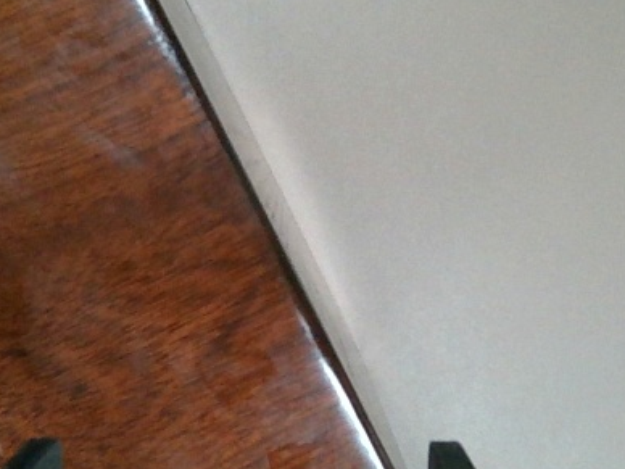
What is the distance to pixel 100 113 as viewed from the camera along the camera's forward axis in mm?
166

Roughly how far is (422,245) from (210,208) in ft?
0.795

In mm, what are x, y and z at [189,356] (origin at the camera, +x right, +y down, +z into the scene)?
(-36, 35, 178)

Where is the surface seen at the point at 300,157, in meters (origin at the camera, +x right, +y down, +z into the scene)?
(-0.008, -0.047, 0.380)

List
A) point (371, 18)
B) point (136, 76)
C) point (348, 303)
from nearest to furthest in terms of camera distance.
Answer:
point (136, 76), point (371, 18), point (348, 303)

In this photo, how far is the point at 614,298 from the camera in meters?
0.407

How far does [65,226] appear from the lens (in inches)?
6.69

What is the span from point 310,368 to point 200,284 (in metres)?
0.040

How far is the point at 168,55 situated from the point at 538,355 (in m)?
0.331

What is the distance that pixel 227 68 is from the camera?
1.211 feet

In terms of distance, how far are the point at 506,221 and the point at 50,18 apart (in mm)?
304

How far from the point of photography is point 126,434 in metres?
0.181

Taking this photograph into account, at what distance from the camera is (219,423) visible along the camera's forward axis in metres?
0.182

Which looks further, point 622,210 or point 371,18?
point 622,210

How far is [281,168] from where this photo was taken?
380mm

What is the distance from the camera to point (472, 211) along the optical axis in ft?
1.286

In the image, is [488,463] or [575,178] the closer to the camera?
[575,178]
